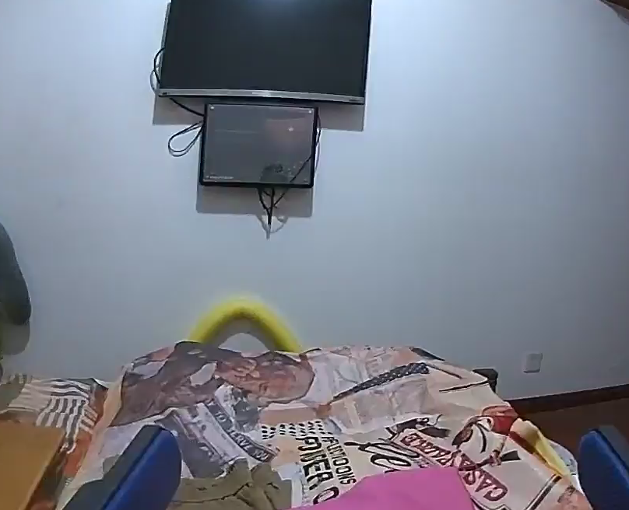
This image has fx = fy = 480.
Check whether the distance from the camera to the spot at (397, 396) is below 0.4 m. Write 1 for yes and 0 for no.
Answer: 0
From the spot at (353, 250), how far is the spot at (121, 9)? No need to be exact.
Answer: 1.3 m
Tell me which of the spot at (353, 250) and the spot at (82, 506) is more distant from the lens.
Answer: the spot at (353, 250)
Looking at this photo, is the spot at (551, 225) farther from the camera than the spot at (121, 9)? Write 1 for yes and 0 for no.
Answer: 1
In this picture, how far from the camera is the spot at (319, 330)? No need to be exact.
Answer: 1.8 m
